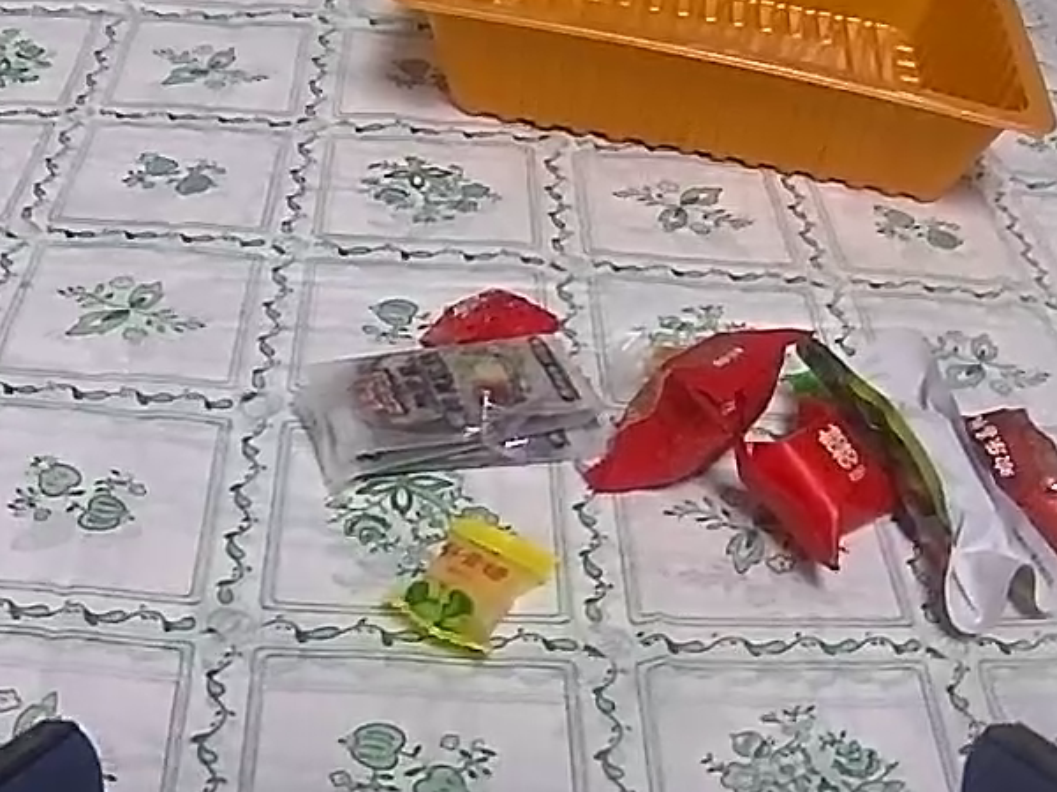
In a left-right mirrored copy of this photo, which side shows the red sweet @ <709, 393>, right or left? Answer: left
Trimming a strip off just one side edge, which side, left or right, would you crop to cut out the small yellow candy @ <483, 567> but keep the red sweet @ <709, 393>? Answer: left
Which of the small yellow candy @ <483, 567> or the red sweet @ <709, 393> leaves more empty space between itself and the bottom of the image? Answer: the red sweet
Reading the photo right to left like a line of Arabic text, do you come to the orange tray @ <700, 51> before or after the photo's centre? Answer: before
